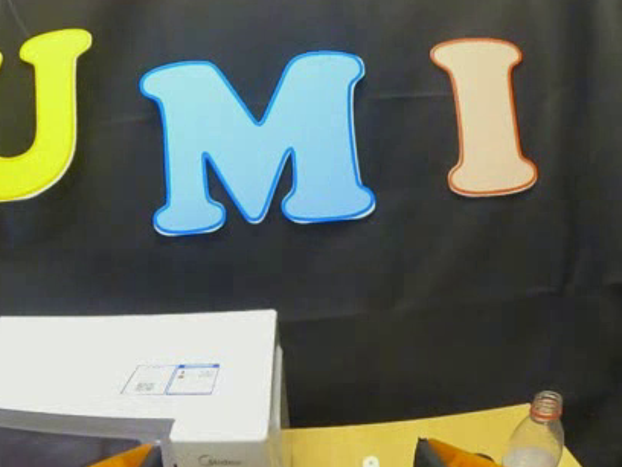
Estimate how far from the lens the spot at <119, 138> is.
69.0 centimetres

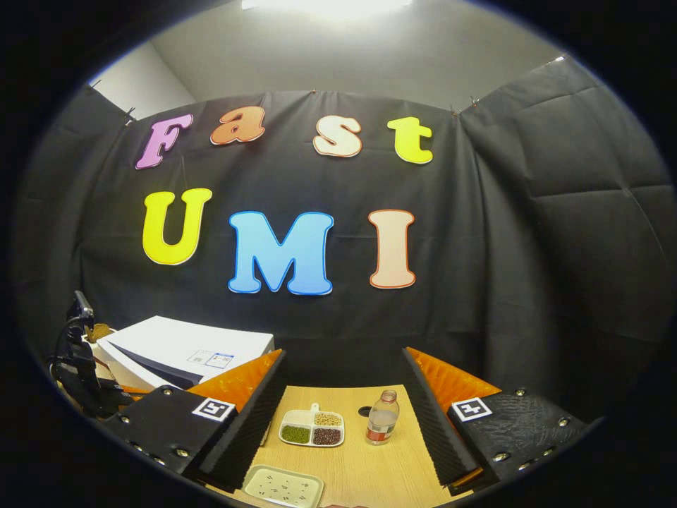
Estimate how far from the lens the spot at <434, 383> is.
9.2 centimetres

